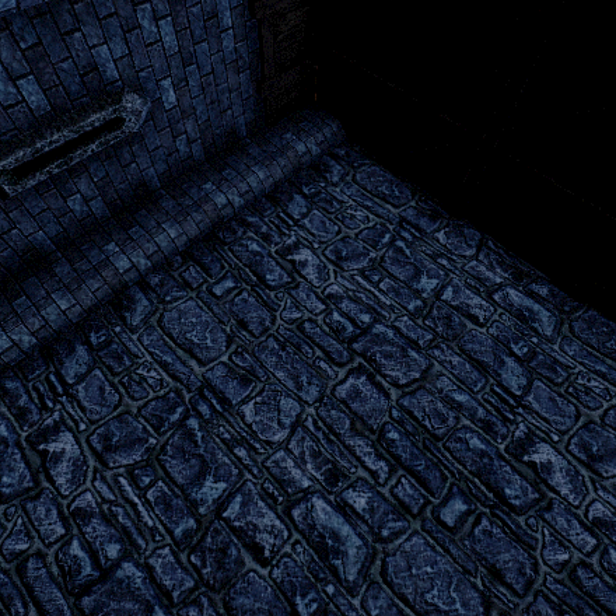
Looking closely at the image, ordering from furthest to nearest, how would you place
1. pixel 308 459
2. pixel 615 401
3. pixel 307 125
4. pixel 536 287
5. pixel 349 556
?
pixel 307 125
pixel 536 287
pixel 615 401
pixel 308 459
pixel 349 556

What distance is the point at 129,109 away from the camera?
4712mm

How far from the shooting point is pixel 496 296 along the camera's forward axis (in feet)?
18.7

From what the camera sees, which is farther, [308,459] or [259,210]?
[259,210]

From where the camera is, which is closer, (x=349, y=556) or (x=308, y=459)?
(x=349, y=556)

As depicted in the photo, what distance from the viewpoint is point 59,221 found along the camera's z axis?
5235 millimetres

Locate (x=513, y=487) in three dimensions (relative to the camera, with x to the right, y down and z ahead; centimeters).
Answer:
(205, 176, 471)

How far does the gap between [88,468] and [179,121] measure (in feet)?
13.3

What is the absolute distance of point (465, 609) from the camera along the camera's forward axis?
4277mm

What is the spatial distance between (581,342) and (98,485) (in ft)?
18.2

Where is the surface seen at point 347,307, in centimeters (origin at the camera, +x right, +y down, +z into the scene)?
(50, -4, 560)

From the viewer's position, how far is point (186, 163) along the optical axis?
6.00 meters

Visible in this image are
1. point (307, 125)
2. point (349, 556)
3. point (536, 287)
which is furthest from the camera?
point (307, 125)

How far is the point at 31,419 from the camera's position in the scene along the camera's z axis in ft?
16.2

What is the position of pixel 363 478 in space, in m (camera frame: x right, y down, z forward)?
(0.56, 1.67, 4.74)

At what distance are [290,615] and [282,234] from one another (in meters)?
4.12

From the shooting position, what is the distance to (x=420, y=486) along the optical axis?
15.5 feet

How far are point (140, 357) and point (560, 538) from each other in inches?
184

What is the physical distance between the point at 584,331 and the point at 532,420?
1407mm

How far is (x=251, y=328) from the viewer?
17.9 feet

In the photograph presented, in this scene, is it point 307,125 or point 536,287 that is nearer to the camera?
point 536,287

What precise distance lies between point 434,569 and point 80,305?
4.62 m

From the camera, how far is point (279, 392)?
5.11 metres
